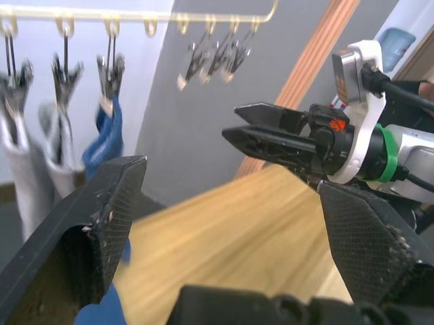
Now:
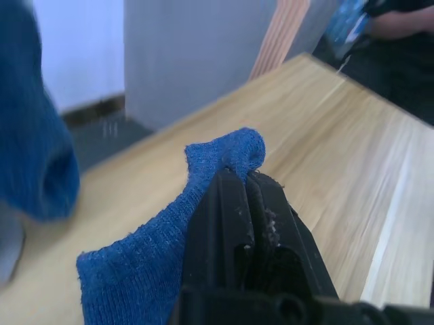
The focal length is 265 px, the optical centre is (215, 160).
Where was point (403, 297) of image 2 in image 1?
out of view
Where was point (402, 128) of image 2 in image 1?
hidden
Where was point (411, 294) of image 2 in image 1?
out of view
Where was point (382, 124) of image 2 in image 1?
hidden
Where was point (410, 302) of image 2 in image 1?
out of view
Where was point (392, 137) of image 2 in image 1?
hidden
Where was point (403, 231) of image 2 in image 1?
hidden
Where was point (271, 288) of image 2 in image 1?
on the gripper
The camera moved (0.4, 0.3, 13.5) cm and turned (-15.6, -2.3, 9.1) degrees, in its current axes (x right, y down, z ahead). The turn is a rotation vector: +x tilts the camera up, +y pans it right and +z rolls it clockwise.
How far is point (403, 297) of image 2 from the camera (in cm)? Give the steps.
Match in image 1: out of view, so can't triangulate
Depth by eye ≈ 20.4 cm
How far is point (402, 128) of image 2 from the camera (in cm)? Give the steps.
Match in image 1: hidden, so can't triangulate
Depth by eye ≈ 38.3 cm
